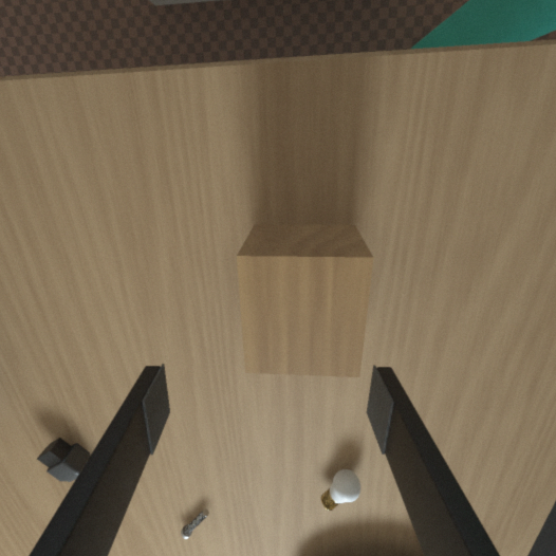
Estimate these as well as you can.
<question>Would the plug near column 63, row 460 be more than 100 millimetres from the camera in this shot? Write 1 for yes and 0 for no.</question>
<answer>1</answer>
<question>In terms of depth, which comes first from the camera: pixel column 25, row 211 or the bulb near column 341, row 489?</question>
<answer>pixel column 25, row 211</answer>
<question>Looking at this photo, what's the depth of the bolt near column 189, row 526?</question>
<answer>270 millimetres</answer>
